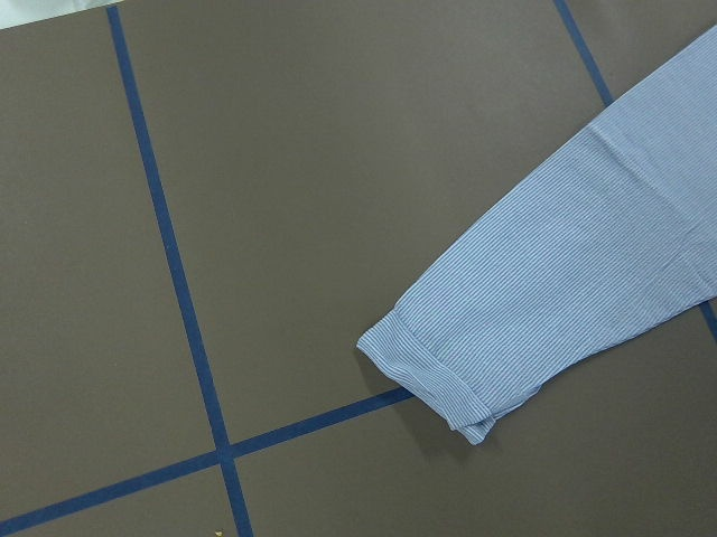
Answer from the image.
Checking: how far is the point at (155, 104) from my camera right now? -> 435 millimeters
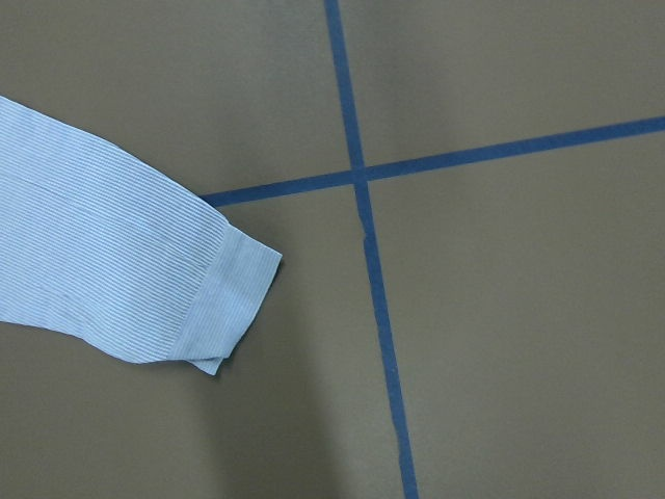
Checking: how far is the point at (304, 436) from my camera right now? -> 350 millimeters
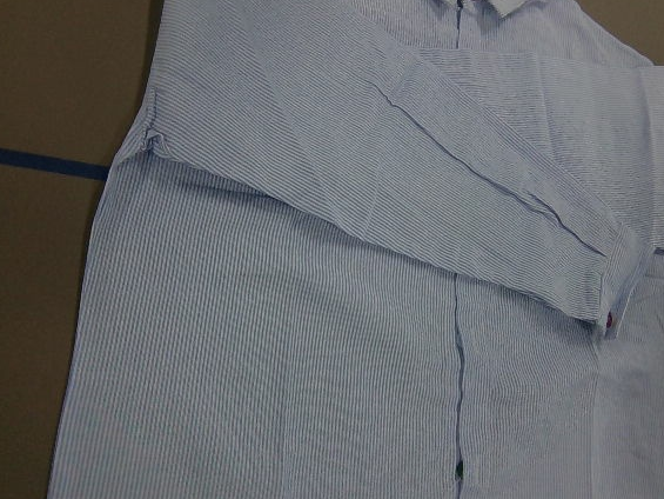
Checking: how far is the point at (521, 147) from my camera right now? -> 493 millimeters
